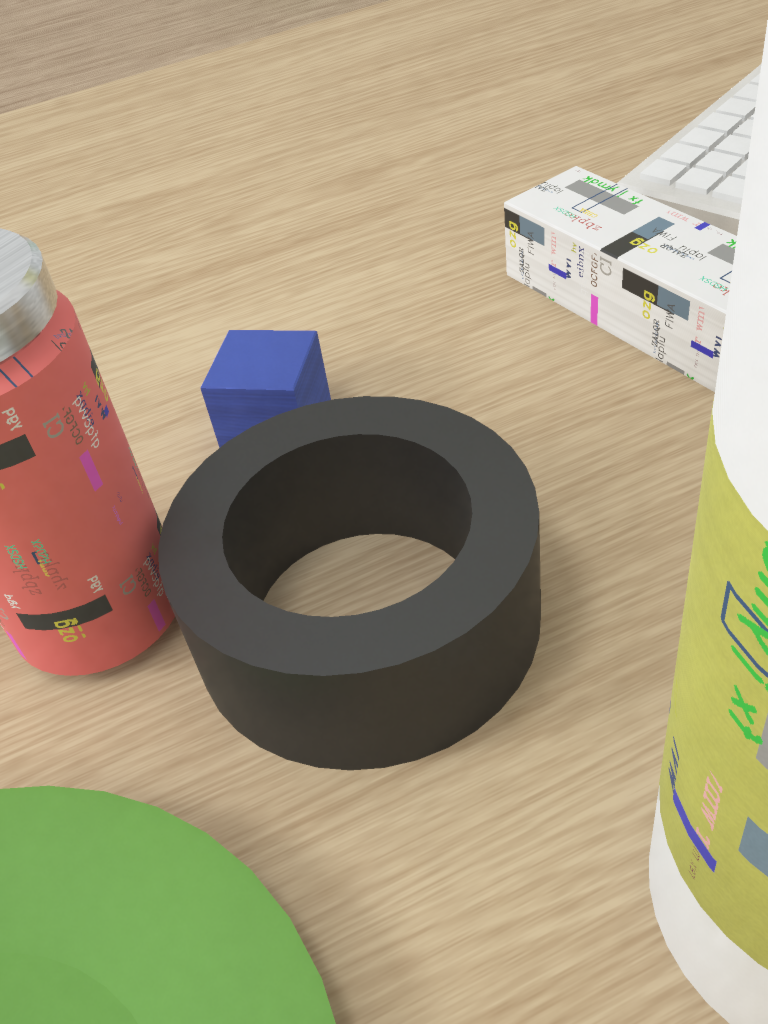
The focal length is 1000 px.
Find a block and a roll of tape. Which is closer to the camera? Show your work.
Block: pixel (262, 378), depth ≈ 37.5 cm
Roll of tape: pixel (378, 659), depth ≈ 26.4 cm
Comparison: 26.4 < 37.5
Closer to the camera: roll of tape
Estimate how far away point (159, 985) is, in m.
0.25
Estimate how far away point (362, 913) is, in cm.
26.6
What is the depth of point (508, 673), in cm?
29.7
